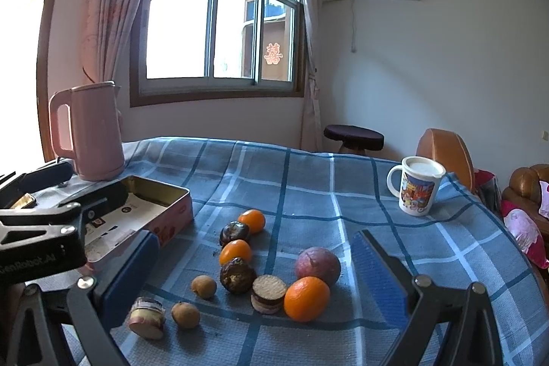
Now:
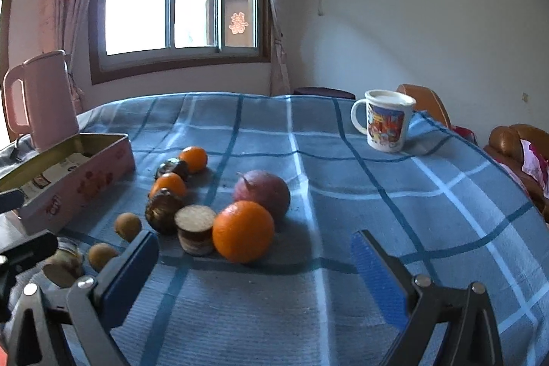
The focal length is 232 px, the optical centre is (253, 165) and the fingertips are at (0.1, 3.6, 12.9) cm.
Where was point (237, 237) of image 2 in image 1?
[305, 306]
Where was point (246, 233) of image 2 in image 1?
[313, 303]
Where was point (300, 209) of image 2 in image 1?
[344, 276]
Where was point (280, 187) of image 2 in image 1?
[334, 263]
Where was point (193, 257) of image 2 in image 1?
[262, 315]
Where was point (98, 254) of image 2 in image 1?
[183, 314]
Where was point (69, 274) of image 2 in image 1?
[157, 330]
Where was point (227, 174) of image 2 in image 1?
[283, 237]
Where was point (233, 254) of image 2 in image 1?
[299, 317]
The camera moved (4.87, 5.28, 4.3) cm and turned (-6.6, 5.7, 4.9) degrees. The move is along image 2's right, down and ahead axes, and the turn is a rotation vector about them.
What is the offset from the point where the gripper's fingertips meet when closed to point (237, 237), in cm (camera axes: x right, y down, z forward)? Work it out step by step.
Match in image 1: (305, 306)
Lens distortion: too large to triangulate
Depth ≈ 14.9 cm
Right of the camera ≈ -1.1 cm
Down from the camera ≈ 4.8 cm
From the fingertips = (right, down, depth) - fingertips = (-1.1, 4.8, 14.9) - (0.1, 3.6, 12.9) = (-1.2, 1.2, 2.0) cm
Between the fingers? no
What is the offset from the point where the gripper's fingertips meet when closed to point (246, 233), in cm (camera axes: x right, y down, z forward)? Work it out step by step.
Match in image 1: (313, 303)
Lens distortion: too large to triangulate
Depth ≈ 15.0 cm
Right of the camera = (x - centre x) · depth / focal length = (246 - 253) · 15.0 / 232 = -0.5 cm
Down from the camera = (y - centre y) · depth / focal length = (233 - 165) · 15.0 / 232 = 4.4 cm
From the fingertips = (right, down, depth) - fingertips = (-0.5, 4.4, 15.0) - (0.1, 3.6, 12.9) = (-0.6, 0.8, 2.1) cm
Between the fingers? no
